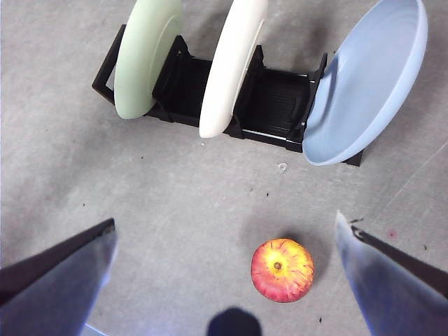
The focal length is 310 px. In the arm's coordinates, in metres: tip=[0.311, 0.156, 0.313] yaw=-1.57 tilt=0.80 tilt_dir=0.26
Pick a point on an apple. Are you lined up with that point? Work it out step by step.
Apple: at (291, 280)
Spot straight below the gripper: (286, 275)
Offset right in the picture ≈ 0.027 m
Offset up in the picture ≈ -0.023 m
Picture right, in the arm's axes = (cos(yaw), sin(yaw)) = (cos(-1.57), sin(-1.57)) = (0.001, -1.000)
Picture up, in the arm's axes = (-sin(yaw), cos(yaw)) = (1.000, 0.001)
Move = offset right × picture right + offset up × picture up = 0.027 × (0.001, -1.000) + (-0.023) × (1.000, 0.001) = (-0.023, -0.027) m
New position = tip + move = (0.311, 0.156) + (-0.023, -0.027) = (0.288, 0.129) m
Length of the move = √((-0.023)² + (-0.027)²) = 0.035 m
Lined up (within 0.02 m)? 0.035 ≥ 0.02, so no
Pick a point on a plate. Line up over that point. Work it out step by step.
Plate: at (155, 24)
Spot straight below the gripper: (286, 275)
Offset right in the picture ≈ -0.126 m
Offset up in the picture ≈ 0.277 m
Picture right, in the arm's axes = (cos(yaw), sin(yaw)) = (cos(-1.57), sin(-1.57)) = (0.001, -1.000)
Picture up, in the arm's axes = (-sin(yaw), cos(yaw)) = (1.000, 0.001)
Move = offset right × picture right + offset up × picture up = -0.126 × (0.001, -1.000) + 0.277 × (1.000, 0.001) = (0.277, 0.126) m
New position = tip + move = (0.311, 0.156) + (0.277, 0.126) = (0.588, 0.282) m
Length of the move = √(0.277² + 0.126²) = 0.304 m
Lined up already (within 0.02 m)? 0.304 ≥ 0.02, so no
